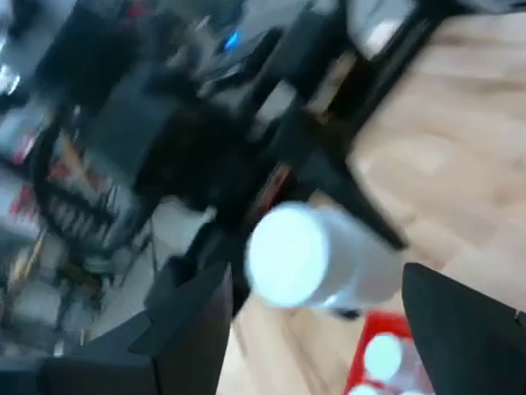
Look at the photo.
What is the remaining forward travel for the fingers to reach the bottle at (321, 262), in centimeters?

About 1.6 centimeters.

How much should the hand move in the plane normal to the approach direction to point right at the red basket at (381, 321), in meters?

Right: 0.075 meters, then down: 0.149 meters.

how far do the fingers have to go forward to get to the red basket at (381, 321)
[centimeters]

About 18.7 centimeters.

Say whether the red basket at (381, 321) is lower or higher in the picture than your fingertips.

Lower.

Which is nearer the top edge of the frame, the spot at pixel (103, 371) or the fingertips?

The fingertips.

